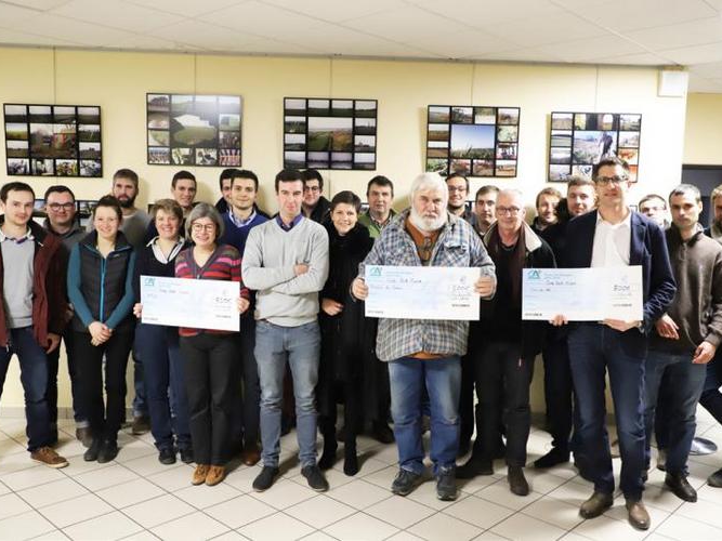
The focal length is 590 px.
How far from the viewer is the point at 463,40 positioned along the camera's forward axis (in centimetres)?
409

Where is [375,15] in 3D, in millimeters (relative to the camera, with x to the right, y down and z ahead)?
(87, -1562, 3626)

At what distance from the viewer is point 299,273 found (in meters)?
3.14

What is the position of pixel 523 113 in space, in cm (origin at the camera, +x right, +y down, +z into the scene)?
(127, -123, 461)

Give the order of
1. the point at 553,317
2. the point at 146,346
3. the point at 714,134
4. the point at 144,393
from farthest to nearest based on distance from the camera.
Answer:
the point at 714,134 → the point at 144,393 → the point at 146,346 → the point at 553,317

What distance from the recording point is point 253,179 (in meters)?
3.87

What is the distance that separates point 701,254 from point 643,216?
0.52 metres

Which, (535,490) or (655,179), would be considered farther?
(655,179)

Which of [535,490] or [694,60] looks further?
[694,60]

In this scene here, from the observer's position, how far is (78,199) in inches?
181

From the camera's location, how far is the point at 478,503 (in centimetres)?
317

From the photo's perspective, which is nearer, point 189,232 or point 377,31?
point 189,232

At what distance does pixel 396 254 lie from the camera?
3.11 metres

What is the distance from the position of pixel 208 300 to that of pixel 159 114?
2.03 metres

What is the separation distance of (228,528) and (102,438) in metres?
1.32

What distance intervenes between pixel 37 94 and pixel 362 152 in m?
2.50

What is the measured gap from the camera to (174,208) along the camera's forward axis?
3451mm

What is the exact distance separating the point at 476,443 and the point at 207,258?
74.2 inches

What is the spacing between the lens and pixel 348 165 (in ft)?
15.2

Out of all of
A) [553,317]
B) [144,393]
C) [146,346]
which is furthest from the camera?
[144,393]

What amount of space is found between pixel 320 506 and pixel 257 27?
2.99 m

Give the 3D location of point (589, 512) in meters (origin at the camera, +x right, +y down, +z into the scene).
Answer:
(1.17, 1.24, 3.00)

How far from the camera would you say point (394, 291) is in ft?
9.88
